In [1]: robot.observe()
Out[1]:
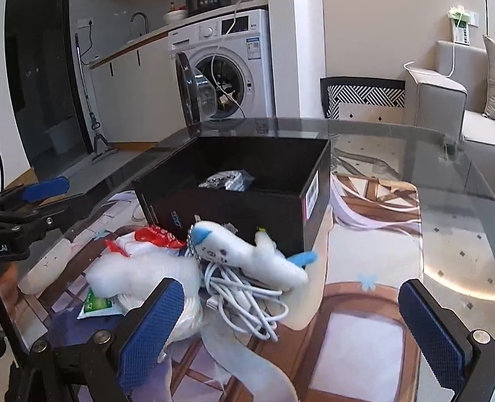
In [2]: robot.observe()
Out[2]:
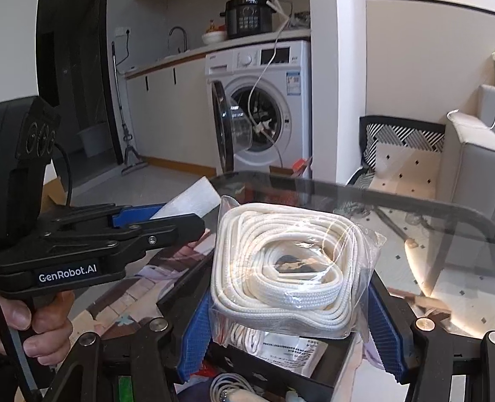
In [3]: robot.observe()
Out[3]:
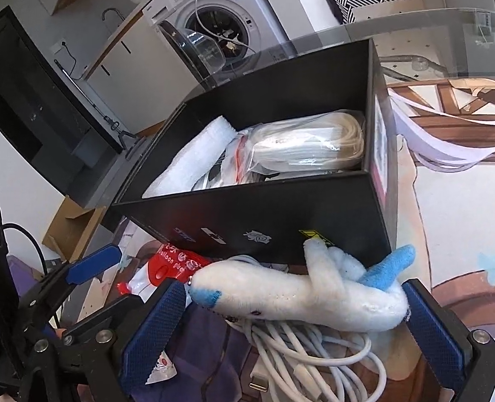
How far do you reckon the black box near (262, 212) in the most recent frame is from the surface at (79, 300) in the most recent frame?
About 0.344 metres
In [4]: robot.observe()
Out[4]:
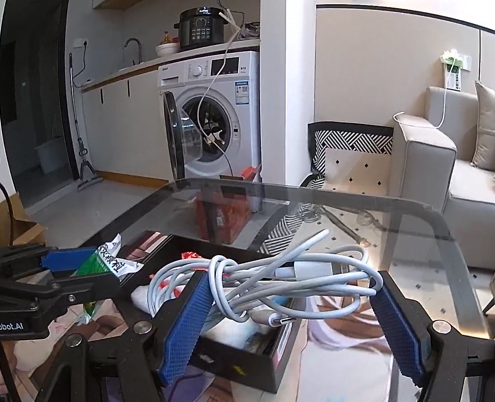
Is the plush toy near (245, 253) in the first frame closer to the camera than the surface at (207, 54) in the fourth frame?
Yes
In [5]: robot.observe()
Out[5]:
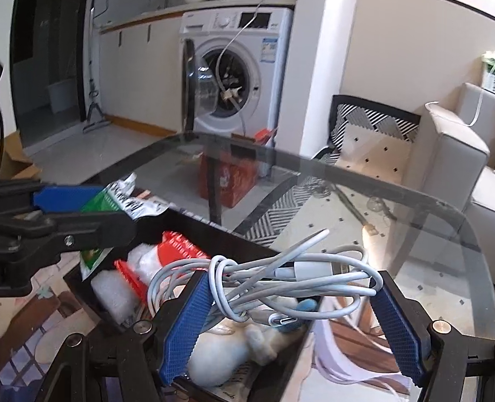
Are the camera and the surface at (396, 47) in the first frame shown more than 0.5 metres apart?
Yes
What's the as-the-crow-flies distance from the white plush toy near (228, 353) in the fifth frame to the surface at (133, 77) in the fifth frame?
About 2.003 metres
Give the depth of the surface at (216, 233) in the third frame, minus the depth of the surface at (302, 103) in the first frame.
-1.070 metres
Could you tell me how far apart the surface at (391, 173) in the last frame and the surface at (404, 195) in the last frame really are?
About 1.174 metres
